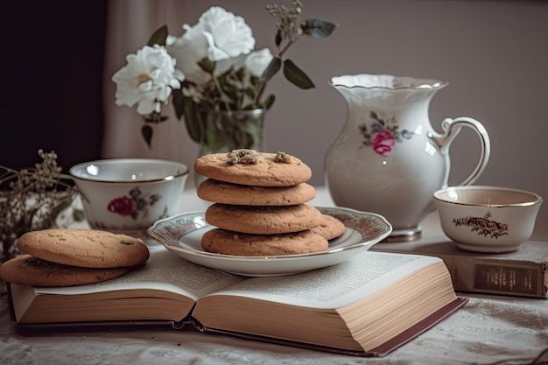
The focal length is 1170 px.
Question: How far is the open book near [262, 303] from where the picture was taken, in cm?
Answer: about 78.7 cm

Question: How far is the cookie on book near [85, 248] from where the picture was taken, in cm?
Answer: about 83.4 cm

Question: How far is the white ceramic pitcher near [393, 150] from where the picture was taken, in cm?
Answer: about 96.1 cm

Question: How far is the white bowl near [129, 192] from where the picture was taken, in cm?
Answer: about 98.3 cm

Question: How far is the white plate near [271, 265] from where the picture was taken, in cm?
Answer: about 81.8 cm

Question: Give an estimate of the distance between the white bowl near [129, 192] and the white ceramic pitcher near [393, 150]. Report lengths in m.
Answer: about 0.223 m

